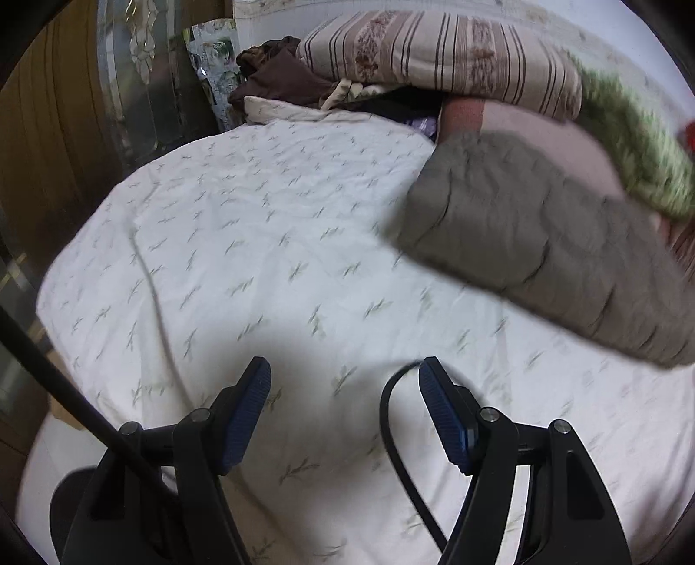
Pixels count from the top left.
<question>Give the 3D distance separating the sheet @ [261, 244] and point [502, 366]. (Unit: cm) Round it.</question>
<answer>26 centimeters</answer>
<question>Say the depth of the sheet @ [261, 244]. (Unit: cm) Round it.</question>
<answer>26 centimeters</answer>
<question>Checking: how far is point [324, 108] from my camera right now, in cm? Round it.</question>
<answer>57 centimeters</answer>
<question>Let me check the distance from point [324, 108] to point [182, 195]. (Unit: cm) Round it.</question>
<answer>44 centimeters</answer>
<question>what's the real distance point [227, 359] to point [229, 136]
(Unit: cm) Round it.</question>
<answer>59 centimeters</answer>
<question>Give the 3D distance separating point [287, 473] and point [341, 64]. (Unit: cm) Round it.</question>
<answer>80 centimeters</answer>
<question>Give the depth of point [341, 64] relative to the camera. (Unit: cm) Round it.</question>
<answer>52 centimeters</answer>
